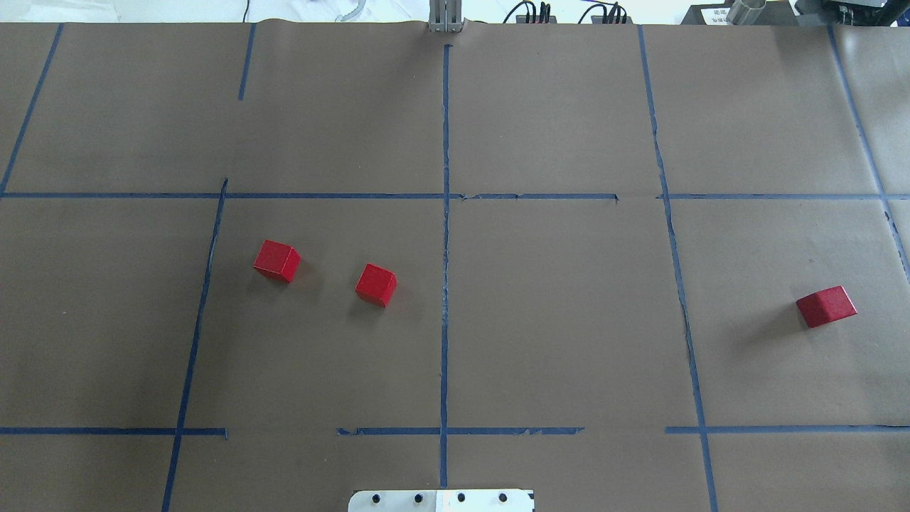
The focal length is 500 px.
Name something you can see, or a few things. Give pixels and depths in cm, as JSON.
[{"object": "red block from right side", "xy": [823, 308], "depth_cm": 78.3}, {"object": "steel cup", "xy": [741, 12], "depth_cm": 107.4}, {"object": "aluminium frame post", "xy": [445, 16], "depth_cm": 98.9}]
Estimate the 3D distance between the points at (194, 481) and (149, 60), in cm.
80.8
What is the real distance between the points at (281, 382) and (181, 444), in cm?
16.4
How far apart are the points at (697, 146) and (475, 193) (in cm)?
43.0
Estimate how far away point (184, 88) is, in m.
0.98
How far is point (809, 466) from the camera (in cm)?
74.5
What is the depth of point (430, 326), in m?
0.81
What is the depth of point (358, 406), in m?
0.77
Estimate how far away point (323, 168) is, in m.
0.92
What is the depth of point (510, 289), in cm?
83.9
